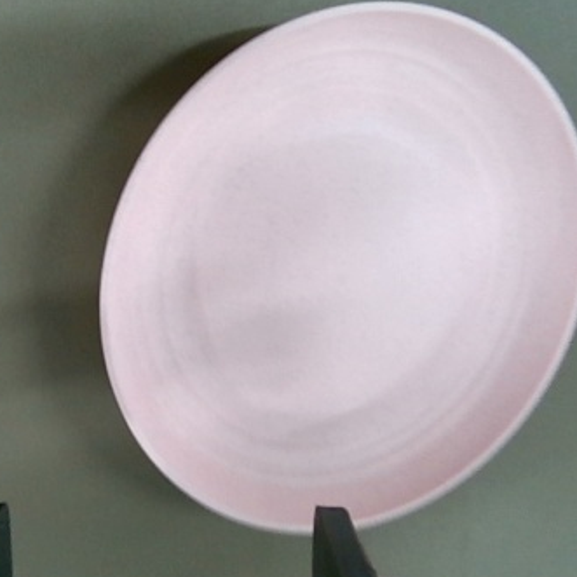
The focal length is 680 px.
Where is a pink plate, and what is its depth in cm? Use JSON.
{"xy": [346, 264], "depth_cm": 27.4}
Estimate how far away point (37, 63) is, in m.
0.222
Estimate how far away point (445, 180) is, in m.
0.274
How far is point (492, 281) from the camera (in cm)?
29.2
